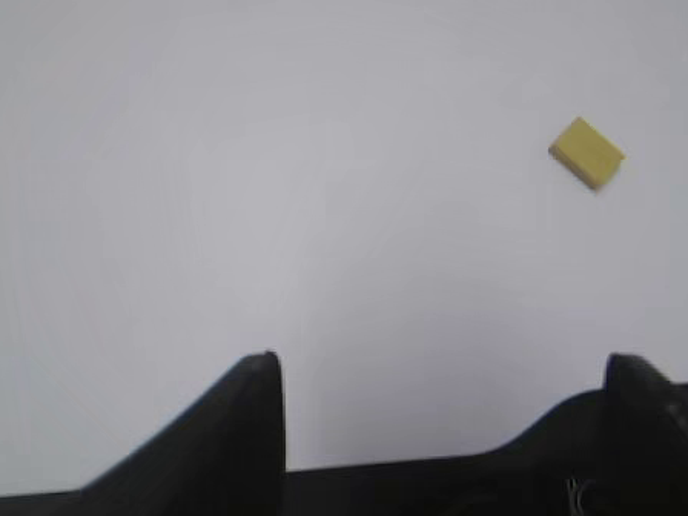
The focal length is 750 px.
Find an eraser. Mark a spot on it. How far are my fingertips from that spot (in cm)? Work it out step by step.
Where the fingertips would meet: at (441, 429), depth ≈ 12.0 cm
Eraser: at (582, 149), depth ≈ 37.4 cm
Ahead = object depth - fingertip depth = 37.4 - 12.0 = 25.4 cm
Right of the fingertips ≈ 7.6 cm
Down from the fingertips ≈ -6.4 cm
Total distance = √(ahead² + right² + down²) = √(25.4² + 7.6² + (-6.4)²) = 27.3 cm
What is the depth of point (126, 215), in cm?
35.1
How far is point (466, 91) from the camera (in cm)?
38.8
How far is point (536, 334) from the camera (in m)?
0.355
